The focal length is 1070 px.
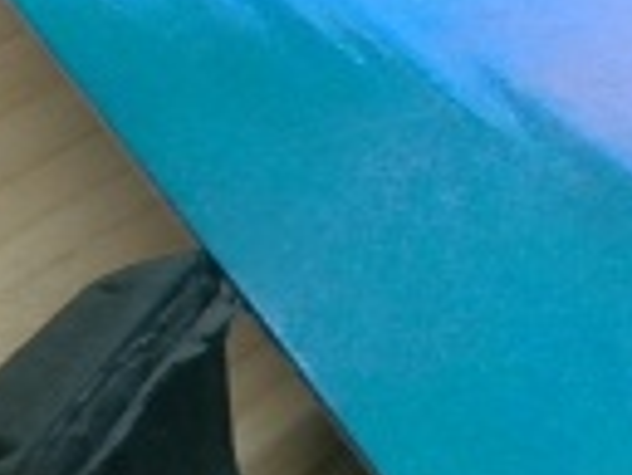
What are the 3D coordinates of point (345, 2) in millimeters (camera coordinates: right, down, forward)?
(3, -23, 105)

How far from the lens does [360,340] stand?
0.295 feet

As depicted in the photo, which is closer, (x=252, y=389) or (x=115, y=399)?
(x=115, y=399)

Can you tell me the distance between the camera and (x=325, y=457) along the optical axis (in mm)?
130

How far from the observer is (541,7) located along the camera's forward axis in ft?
0.349

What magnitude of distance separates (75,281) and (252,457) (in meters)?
0.032

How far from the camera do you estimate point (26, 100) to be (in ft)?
0.506

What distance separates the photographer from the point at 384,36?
10.3cm

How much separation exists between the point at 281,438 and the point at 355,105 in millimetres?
48

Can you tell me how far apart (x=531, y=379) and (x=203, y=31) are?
4.5cm

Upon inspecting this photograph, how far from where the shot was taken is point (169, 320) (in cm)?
8.6

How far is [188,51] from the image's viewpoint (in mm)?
103

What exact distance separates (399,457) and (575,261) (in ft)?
0.077

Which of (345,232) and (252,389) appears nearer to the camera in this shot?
(345,232)

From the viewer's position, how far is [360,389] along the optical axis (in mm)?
88

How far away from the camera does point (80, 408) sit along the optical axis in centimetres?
7.4

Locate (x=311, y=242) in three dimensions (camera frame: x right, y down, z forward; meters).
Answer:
(0.000, 0.000, 0.094)

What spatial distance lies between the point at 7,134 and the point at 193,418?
0.078 meters

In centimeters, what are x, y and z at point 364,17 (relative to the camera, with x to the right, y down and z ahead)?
(0.5, -2.1, 10.4)
